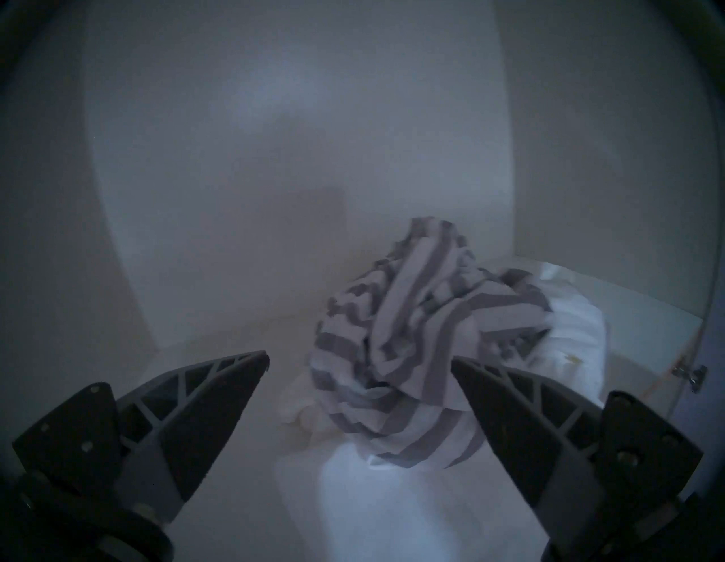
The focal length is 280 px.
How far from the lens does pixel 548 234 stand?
0.716 m

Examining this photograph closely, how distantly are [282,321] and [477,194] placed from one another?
0.550 metres

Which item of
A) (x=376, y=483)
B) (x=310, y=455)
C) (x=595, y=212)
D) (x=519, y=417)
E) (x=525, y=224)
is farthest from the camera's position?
(x=525, y=224)

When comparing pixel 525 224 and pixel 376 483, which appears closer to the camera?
pixel 376 483

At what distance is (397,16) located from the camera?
0.492 meters

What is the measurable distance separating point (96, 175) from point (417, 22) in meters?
0.743

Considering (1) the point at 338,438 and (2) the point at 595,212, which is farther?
(2) the point at 595,212

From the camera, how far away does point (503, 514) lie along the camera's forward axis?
0.646ft

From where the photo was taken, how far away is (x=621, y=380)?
29.0 centimetres

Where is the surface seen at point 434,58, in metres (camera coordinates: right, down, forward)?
(0.159, -0.477, 0.533)

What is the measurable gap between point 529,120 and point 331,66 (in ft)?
1.608

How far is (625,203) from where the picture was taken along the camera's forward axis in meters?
0.484

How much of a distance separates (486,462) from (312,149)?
0.578 meters

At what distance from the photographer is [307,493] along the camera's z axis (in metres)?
0.253

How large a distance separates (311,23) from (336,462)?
0.736 meters

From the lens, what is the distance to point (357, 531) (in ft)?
0.688

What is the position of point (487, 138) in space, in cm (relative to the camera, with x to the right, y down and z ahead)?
(29.7, -33.1, 60.6)

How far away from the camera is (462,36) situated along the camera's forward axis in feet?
1.727

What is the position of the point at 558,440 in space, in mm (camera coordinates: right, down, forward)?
(46, 38, 56)

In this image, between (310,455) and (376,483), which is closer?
(376,483)

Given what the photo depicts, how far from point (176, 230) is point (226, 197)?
0.124 meters

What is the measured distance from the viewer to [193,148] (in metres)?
0.491

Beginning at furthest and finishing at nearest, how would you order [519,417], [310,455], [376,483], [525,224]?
[525,224]
[310,455]
[376,483]
[519,417]
